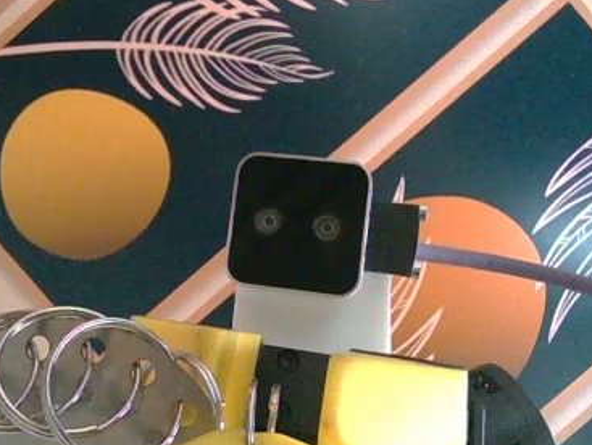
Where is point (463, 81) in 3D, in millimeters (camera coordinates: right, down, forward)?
(172, -146, 680)

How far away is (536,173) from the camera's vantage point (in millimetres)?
690

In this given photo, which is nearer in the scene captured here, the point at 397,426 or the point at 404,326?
the point at 397,426

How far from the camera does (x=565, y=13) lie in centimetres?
68.6

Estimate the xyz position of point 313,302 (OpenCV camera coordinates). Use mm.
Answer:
(5, 24, 194)

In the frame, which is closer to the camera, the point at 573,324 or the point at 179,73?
the point at 179,73

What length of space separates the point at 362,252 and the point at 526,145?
54.7 centimetres

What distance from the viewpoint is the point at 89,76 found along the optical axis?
647 millimetres

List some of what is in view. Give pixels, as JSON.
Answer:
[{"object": "keyring", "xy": [250, 410]}]

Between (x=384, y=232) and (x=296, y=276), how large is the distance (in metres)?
0.030

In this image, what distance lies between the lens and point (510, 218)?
689 millimetres

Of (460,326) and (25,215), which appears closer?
(25,215)

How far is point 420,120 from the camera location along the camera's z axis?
0.678 m

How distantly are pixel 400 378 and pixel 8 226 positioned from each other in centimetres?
61.4

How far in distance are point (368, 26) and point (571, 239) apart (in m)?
0.308

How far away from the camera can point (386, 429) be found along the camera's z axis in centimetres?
11.6

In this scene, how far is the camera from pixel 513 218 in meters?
0.690

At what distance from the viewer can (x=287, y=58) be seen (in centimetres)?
66.4
